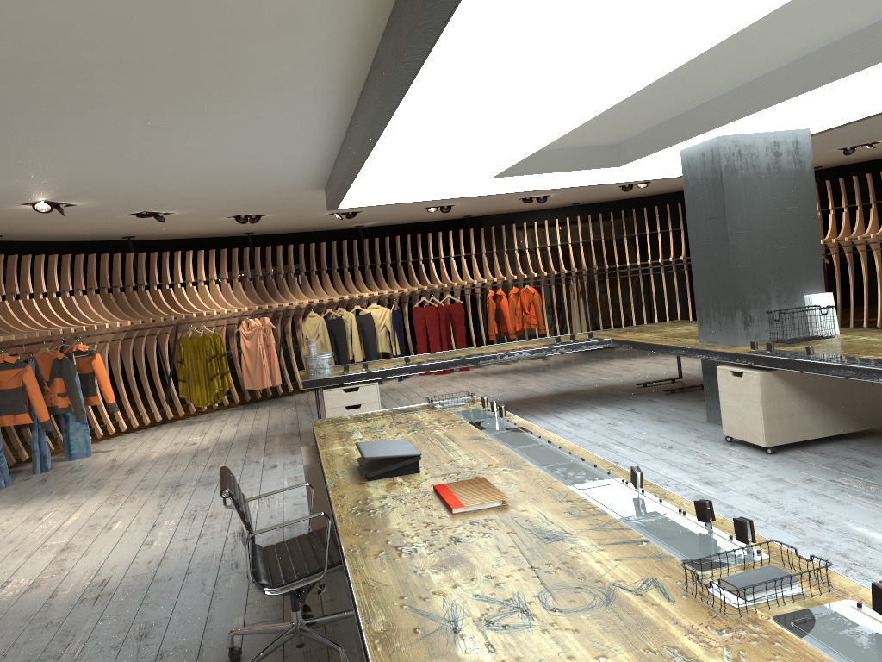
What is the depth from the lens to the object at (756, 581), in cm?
184.6
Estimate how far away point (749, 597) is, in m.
1.839
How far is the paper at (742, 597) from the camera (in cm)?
184.7
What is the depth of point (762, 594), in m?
1.845
